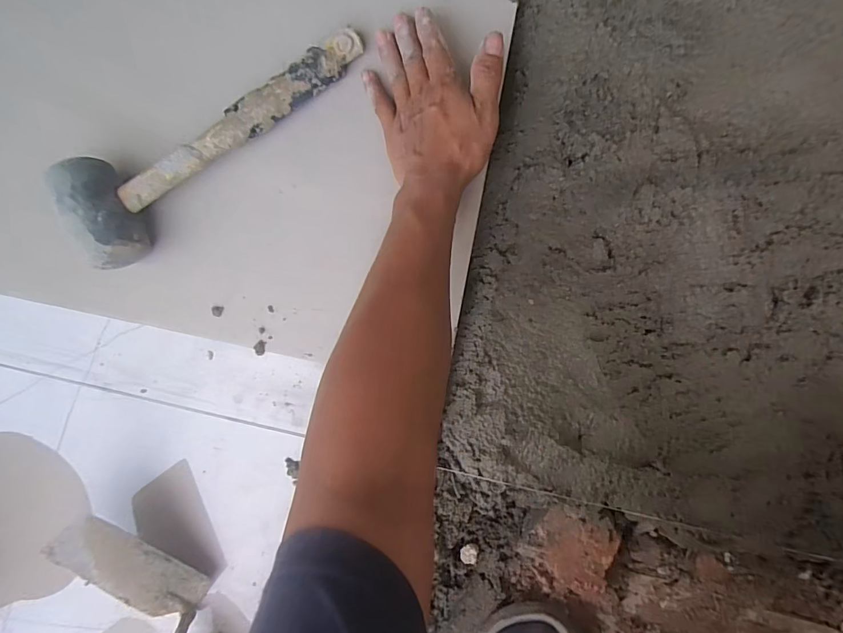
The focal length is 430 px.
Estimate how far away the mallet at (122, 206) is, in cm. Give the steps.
Edges: (52, 196), (364, 50)
True size ~ 29.4 cm
Size in pixels = sqrt((364 - 52)**2 + (196 - 50)**2) = 344 px
Depth = focal length * true size / size in pixels = 430 * 29.4 / 344 = 36.8 cm
